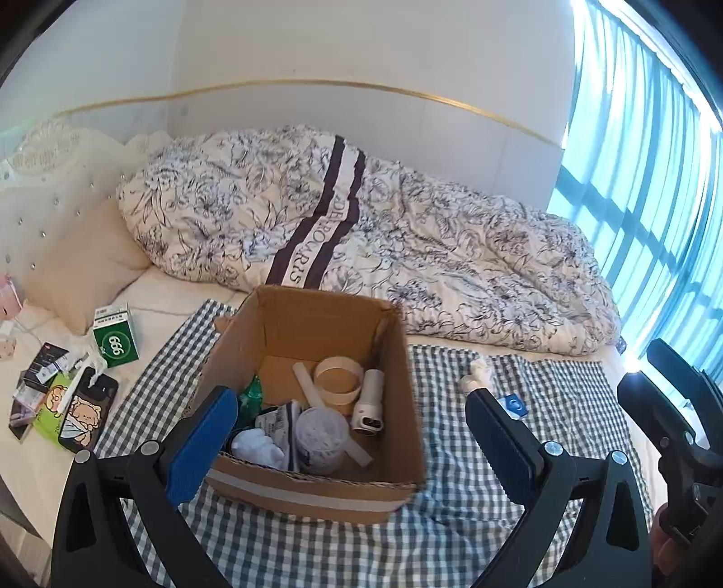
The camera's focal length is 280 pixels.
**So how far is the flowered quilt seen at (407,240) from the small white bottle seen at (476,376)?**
44.0 centimeters

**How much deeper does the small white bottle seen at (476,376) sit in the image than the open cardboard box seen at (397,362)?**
9.5 centimeters

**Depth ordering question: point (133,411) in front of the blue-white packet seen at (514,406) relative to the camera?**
Yes

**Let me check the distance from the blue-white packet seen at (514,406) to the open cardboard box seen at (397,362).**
25.7 centimeters

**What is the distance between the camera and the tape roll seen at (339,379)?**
43.4 centimeters

